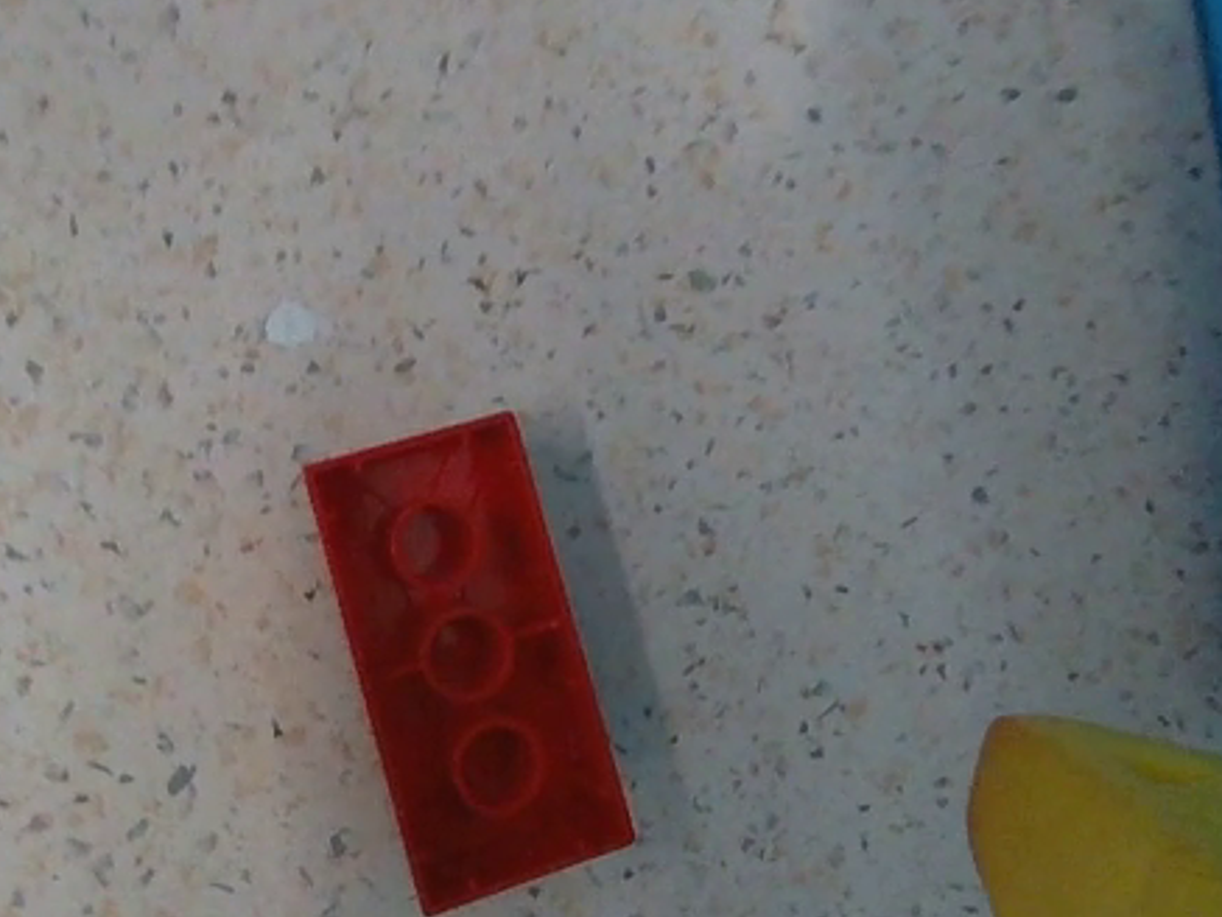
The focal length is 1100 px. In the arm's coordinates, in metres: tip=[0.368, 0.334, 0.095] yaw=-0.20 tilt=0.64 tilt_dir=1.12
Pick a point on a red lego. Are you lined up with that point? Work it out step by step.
Red lego: at (457, 610)
Where the gripper would land if it went straight down: (390, 687)
Offset right in the picture ≈ 0.010 m
Offset up in the picture ≈ 0.010 m
Picture right, in the arm's axes = (cos(yaw), sin(yaw)) = (cos(-0.20), sin(-0.20)) = (0.980, -0.199)
Picture up, in the arm's axes = (-sin(yaw), cos(yaw)) = (0.199, 0.980)
Move = offset right · picture right + offset up · picture up = 0.010 · (0.980, -0.199) + 0.010 · (0.199, 0.980) = (0.012, 0.008) m
Goal = tip + move = (0.368, 0.334) + (0.012, 0.008) = (0.380, 0.342) m
Length of the move = √(0.012² + 0.008²) = 0.014 m
Lined up (within 0.02 m)? 0.014 < 0.02, so yes
